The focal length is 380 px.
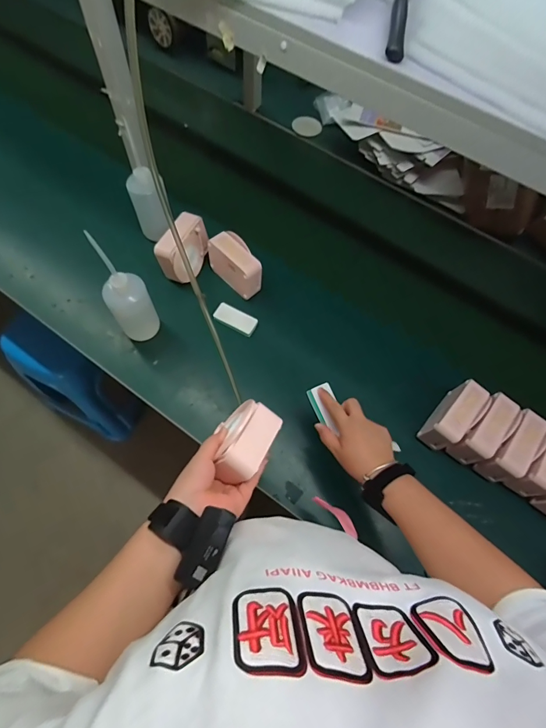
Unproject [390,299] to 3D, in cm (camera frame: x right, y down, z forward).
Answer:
(26.5, -14.5, 85.2)

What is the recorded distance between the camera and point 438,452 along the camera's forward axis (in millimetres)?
719

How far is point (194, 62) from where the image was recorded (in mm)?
1207

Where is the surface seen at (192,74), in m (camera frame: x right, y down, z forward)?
(-0.263, -0.945, 1.237)

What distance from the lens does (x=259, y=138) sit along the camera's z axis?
1.352 meters

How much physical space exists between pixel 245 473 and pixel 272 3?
0.614m

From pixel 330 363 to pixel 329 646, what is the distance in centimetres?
63.0

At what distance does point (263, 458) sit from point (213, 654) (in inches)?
10.64

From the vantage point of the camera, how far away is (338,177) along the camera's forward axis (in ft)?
3.855

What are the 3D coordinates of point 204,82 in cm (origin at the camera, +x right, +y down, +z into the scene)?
(-22.5, -91.7, 123.7)

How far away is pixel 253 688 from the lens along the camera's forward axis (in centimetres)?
19.2

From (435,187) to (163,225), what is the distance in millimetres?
764

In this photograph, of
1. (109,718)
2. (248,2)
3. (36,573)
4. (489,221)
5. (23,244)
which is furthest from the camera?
(36,573)

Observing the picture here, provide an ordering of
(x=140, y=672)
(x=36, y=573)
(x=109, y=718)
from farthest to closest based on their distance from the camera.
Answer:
(x=36, y=573) → (x=140, y=672) → (x=109, y=718)

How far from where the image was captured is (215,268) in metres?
0.849

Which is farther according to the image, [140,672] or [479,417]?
[479,417]

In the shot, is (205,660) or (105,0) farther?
(105,0)

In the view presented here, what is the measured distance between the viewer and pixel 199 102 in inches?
56.27

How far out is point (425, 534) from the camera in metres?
0.476

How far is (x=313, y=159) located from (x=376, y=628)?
1276 mm

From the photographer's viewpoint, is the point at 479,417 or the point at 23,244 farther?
the point at 23,244

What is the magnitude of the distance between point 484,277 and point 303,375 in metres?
0.600

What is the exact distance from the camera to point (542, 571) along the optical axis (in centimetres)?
64.1
